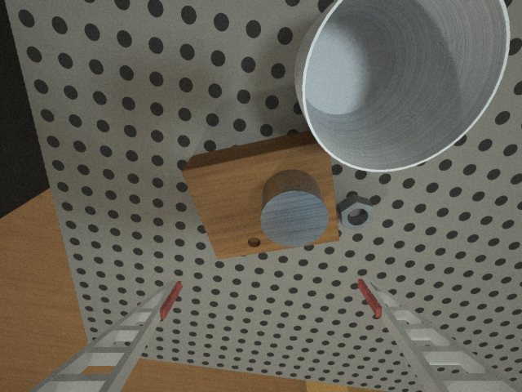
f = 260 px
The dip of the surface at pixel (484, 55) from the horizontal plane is 90°.
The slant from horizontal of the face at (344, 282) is 0°.
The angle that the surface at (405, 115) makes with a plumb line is 3°.
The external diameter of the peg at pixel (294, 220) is 4.2 cm.
